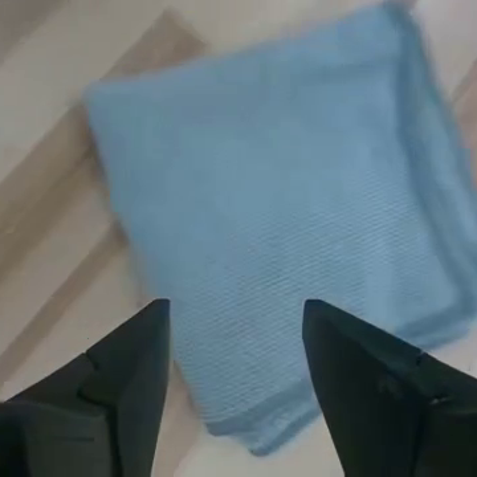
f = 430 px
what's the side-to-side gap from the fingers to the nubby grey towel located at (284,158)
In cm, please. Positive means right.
+2.8

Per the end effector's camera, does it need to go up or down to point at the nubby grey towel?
up

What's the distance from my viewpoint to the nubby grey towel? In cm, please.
18.9

